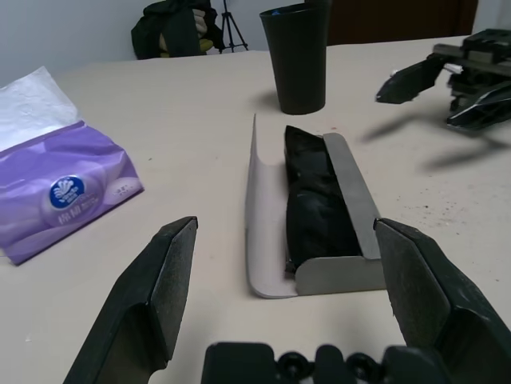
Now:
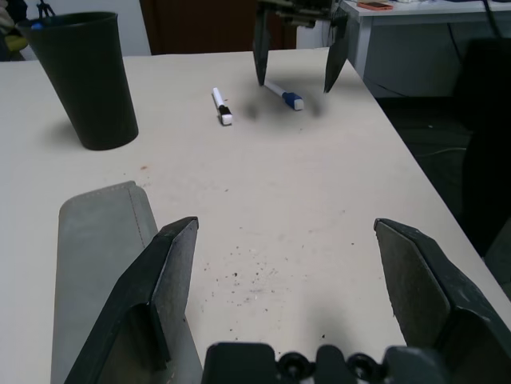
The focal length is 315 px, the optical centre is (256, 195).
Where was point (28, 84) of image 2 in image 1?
[229, 70]
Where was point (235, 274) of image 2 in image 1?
[424, 205]
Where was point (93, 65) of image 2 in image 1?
[306, 42]
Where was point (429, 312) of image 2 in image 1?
on the gripper
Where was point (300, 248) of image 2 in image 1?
[490, 194]
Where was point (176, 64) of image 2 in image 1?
[349, 52]
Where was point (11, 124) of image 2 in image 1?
[224, 96]
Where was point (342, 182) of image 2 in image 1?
out of view
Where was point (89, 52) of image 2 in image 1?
[306, 32]
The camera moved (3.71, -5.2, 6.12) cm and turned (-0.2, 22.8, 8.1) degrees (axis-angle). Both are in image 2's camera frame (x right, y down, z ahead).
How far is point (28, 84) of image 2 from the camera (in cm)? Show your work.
Match in image 1: (229, 70)
Lens distortion: too large to triangulate
Depth by eye: about 50.9 cm
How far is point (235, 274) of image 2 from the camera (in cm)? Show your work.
Match in image 1: (424, 205)
Lens distortion: small
With the camera's turn undone = (424, 205) rotated by (0.2, -22.8, -8.1) degrees = (285, 190)
Disparity in y = 190 - 274 = -84 px
Pixels from centre = 190 - 195 = -5 px
Depth = (focal length * move down - pixels from centre * move ahead) / disparity = (315 * (-5.2) - (-5) * 6.12) / (-84) = (-1638 - (-30.6)) / (-84) = -1607.4 / (-84) = 19.1 cm
